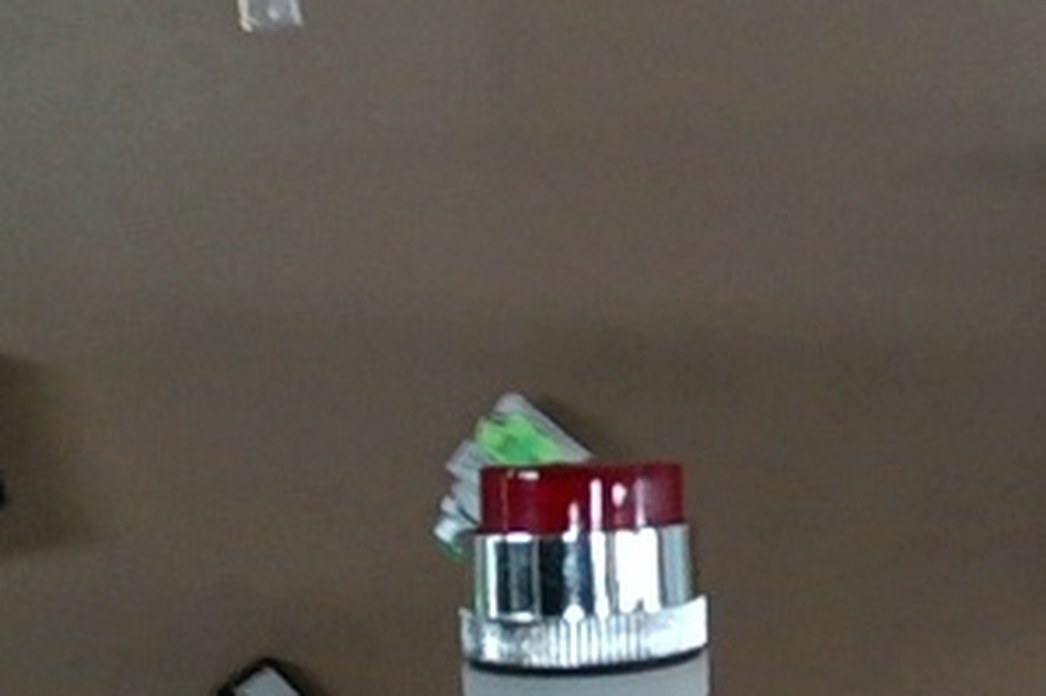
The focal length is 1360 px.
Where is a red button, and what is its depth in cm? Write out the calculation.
Pixel: (523, 498)
Edge pixels: (484, 501), (684, 496)
Size in pixels = √((684 - 484)² + (501 - 496)²) = 200 px
Actual size ≈ 2.2 cm
Distance = focal length × actual size / size in pixels = 1360 × 2.2 / 200 = 15.0 cm
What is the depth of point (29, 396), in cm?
57.8
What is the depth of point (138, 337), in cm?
56.0
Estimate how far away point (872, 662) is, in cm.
52.1
